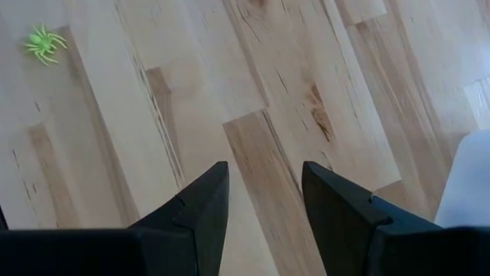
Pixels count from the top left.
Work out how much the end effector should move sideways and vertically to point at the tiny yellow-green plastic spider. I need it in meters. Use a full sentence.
Before approaching the tiny yellow-green plastic spider, the arm must first move 0.174 m left and 0.046 m up.

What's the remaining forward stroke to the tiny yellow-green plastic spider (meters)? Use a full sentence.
Along the tool axis, the tiny yellow-green plastic spider sits beyond the tool tip by 0.131 m.

